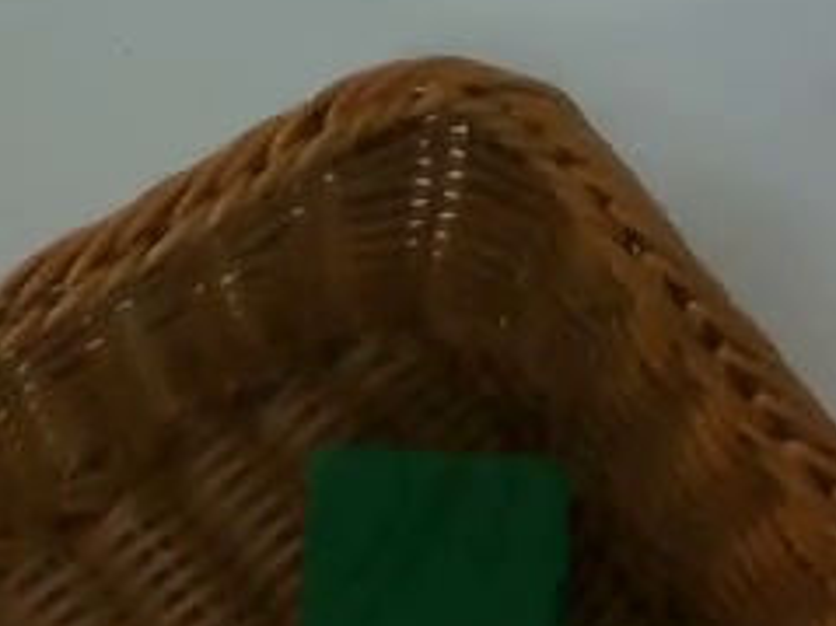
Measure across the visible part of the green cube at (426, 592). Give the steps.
Physical span ≈ 4.8 cm
Opposite edges: (301, 585), (563, 600)
Apparent span = √((563 - 301)² + (600 - 585)²) = 262 px
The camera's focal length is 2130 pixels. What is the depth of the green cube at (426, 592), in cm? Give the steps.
Depth = focal length × physical span / apparent span = 2130 × 4.8 / 262 = 39.0 cm
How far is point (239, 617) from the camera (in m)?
0.450
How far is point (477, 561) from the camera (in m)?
0.398
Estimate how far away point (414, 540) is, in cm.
40.0
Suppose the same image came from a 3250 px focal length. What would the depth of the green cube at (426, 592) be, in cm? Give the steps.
Depth = focal length × physical span / apparent span = 3250 × 4.8 / 262 = 59.5 cm
